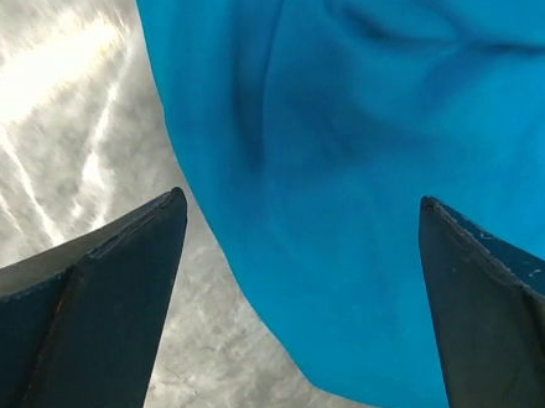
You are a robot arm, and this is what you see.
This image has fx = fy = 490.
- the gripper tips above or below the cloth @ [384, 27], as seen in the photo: below
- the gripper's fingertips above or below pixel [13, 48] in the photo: below
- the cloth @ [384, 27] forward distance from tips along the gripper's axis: 4 inches
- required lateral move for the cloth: right
